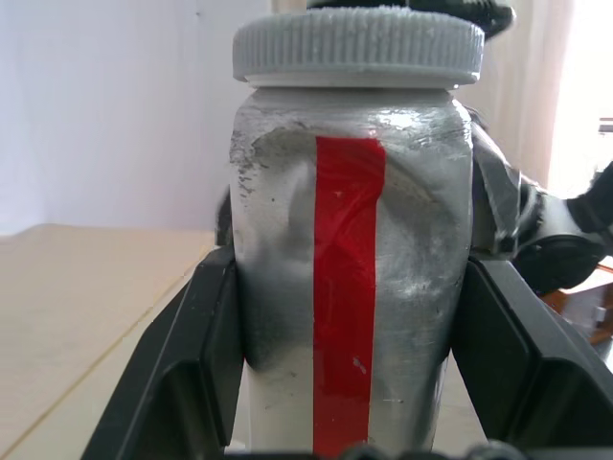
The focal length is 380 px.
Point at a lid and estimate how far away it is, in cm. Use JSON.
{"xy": [384, 47], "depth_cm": 5.8}
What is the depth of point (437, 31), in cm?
5.9
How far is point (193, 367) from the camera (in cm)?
5.9
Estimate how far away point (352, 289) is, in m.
0.068
